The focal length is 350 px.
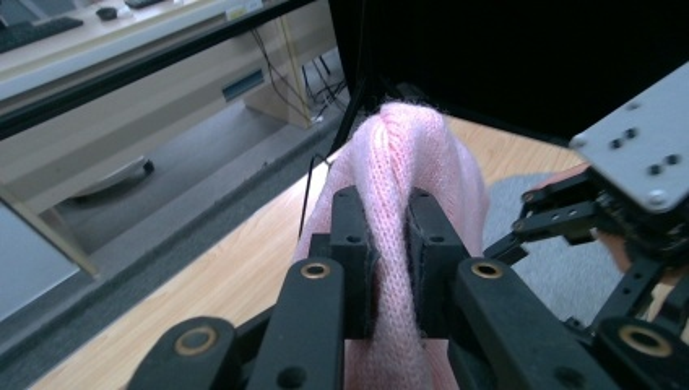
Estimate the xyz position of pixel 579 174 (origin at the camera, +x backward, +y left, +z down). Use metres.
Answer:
(-0.227, -0.152, -0.013)

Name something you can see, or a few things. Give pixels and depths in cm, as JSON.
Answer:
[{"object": "knit", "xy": [407, 187], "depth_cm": 9.8}]

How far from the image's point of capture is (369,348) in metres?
0.085

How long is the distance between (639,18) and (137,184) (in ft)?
6.796

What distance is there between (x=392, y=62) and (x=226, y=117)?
1.023m

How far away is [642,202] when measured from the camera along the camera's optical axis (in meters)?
0.167

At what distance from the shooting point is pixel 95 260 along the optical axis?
1.405 m

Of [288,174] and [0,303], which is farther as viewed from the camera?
[288,174]

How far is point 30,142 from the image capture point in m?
1.069

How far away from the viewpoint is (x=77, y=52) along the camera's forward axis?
105.0cm

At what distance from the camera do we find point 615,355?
54mm

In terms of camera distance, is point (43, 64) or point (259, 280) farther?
point (43, 64)

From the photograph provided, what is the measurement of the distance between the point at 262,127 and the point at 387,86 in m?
0.745

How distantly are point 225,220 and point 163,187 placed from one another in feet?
1.514

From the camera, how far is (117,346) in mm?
447

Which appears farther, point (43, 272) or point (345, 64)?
point (345, 64)

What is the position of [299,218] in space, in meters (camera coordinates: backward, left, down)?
(-0.568, 0.073, 0.037)

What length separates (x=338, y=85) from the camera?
7.270ft
